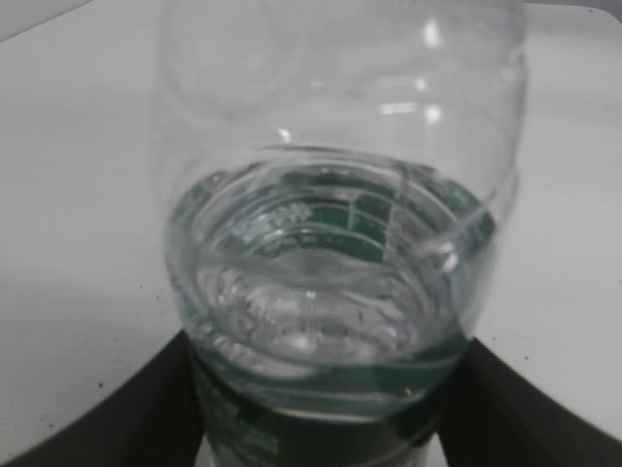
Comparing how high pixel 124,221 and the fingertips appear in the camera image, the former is higher.
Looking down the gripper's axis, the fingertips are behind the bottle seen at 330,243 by 9.0 centimeters.
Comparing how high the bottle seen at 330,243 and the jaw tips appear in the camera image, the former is higher.
